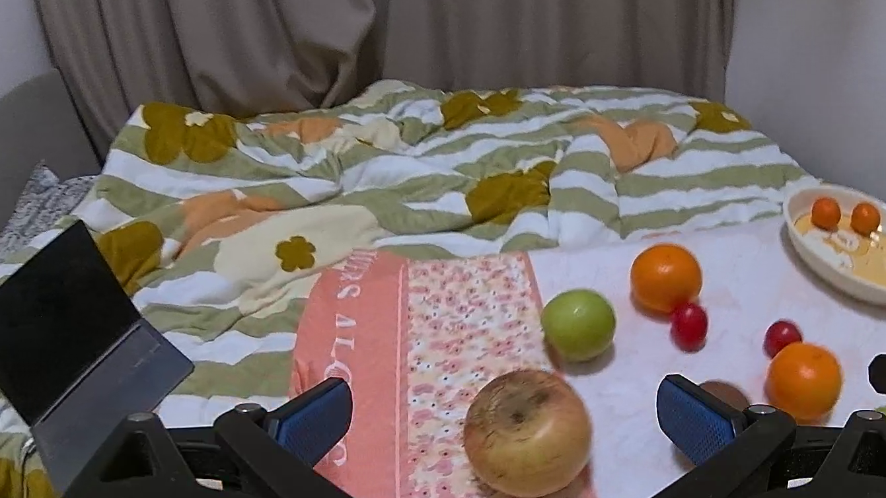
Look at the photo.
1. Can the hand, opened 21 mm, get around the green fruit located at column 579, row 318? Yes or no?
No.
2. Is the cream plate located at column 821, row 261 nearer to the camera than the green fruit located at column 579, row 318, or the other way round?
The green fruit is closer.
